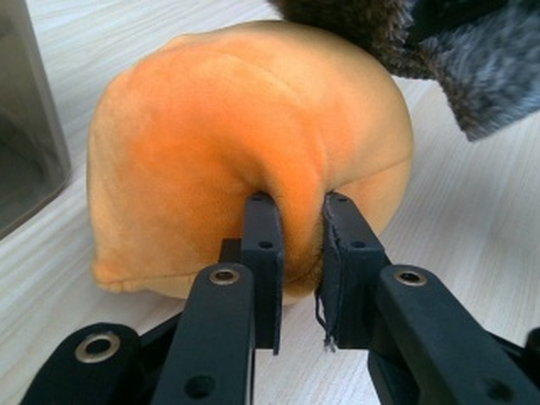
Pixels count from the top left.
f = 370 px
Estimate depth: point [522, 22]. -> About 118 millimeters from the camera.
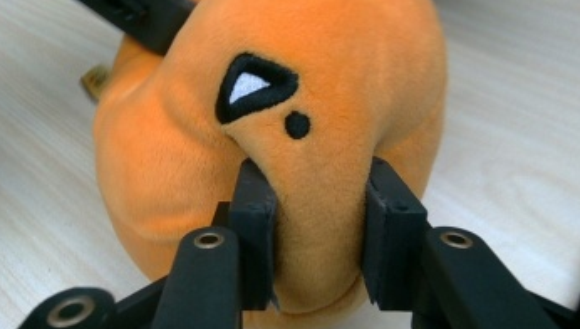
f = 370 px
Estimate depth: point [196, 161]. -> About 85 millimeters from the camera.
